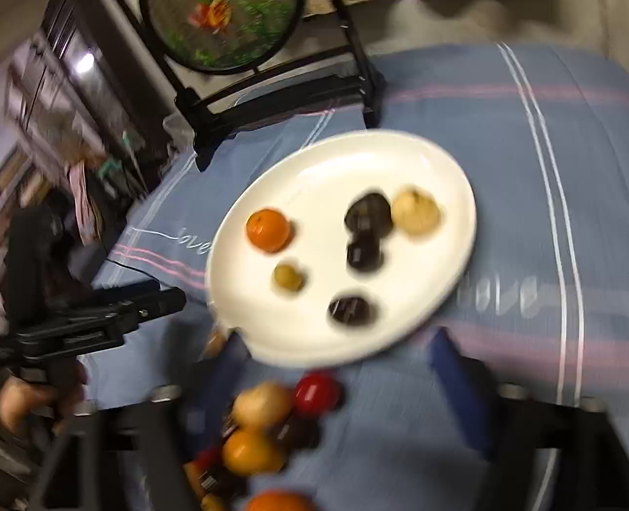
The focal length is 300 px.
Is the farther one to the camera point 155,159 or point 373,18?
point 155,159

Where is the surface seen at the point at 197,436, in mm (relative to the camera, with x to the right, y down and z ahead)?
(-38, 56, 77)

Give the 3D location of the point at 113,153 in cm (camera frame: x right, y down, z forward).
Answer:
(-138.6, -67.9, 163.6)

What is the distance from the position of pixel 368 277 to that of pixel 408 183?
0.104m

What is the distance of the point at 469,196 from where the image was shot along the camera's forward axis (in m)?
0.209

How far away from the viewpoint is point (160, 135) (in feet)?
4.616

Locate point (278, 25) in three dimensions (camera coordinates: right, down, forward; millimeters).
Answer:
(-62, -336, 347)

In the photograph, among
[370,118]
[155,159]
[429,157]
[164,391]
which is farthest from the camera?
[155,159]

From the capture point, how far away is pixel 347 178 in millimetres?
322

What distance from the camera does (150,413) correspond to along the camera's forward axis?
0.073 meters

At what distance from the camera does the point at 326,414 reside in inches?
7.80

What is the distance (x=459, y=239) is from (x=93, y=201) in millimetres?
2179

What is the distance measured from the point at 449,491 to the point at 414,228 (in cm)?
19.6

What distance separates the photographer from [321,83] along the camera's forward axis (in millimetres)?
418

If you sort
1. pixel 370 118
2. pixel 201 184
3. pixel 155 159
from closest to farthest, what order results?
pixel 370 118
pixel 201 184
pixel 155 159

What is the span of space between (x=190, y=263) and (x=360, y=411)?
28.5 cm

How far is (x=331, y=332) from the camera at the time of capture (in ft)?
0.751

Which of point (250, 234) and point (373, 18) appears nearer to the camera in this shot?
point (250, 234)

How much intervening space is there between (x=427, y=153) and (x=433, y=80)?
21.1 centimetres

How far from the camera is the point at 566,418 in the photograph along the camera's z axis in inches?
2.14

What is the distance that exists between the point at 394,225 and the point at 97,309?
0.244 meters

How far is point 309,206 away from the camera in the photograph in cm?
32.5
